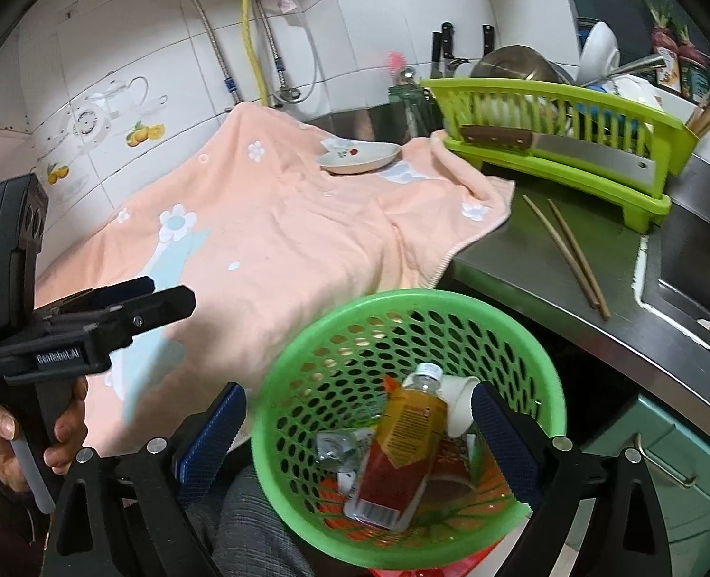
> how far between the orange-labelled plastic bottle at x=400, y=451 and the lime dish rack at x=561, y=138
Around 411 mm
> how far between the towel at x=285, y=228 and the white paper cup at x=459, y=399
Around 331 mm
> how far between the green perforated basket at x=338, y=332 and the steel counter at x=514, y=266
Around 203 mm
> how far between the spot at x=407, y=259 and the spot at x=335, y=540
Around 288 mm
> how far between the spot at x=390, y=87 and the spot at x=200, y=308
Around 639 mm
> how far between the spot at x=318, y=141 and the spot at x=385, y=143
Around 159 mm
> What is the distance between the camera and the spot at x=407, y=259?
Around 333 mm
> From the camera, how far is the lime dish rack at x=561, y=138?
Around 270 mm
